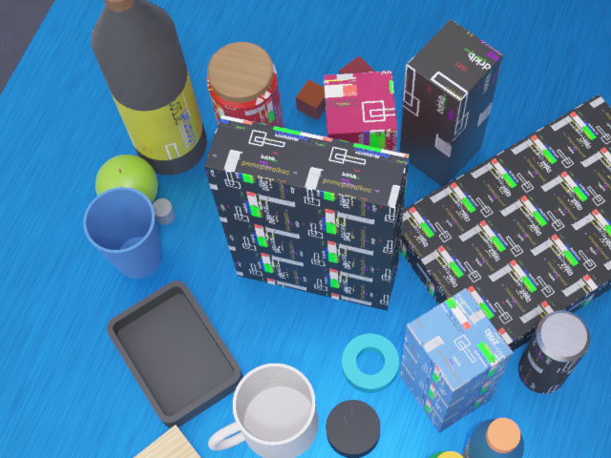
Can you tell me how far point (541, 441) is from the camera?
1.088m

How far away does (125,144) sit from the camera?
125.9cm

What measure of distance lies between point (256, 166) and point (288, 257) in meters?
0.184

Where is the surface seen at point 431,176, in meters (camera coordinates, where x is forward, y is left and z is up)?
(1.215, -0.151, 0.063)

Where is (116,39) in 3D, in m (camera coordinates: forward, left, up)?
(1.004, 0.187, 0.188)

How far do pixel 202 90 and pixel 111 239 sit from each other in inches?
9.46

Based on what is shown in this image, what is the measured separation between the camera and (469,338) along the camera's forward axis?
94.9 cm

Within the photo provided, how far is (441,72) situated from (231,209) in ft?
0.854

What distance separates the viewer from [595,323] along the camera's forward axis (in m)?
1.137

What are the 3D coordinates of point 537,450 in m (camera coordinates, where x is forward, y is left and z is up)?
(1.084, -0.249, -0.238)

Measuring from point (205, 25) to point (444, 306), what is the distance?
0.563 m

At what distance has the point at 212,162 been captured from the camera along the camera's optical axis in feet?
3.032

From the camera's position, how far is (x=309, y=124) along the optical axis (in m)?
1.258

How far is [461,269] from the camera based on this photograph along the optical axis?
3.662 ft

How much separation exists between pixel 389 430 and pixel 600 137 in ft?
1.374

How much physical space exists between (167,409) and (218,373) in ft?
0.223

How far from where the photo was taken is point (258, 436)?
110.1cm

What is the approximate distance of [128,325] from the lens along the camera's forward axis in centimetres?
116.0
